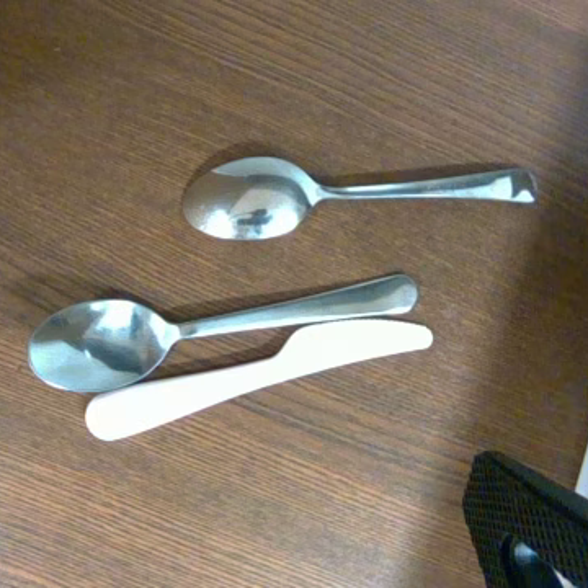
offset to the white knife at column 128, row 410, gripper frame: left 0.04 m, down 0.09 m and forward 0.13 m
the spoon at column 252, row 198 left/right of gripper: right
